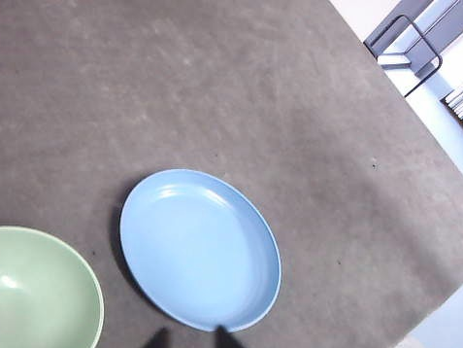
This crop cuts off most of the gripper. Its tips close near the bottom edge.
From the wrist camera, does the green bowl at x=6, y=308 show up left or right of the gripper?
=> left
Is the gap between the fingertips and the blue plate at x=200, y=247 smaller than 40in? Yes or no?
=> Yes.
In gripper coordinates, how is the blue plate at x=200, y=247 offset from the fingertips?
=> 0.3in to the right, 4.7in down and 14.3in forward.
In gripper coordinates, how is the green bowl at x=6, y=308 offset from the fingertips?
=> 6.4in to the left, 4.8in down and 9.0in forward.
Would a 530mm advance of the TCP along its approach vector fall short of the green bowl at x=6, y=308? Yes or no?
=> No.
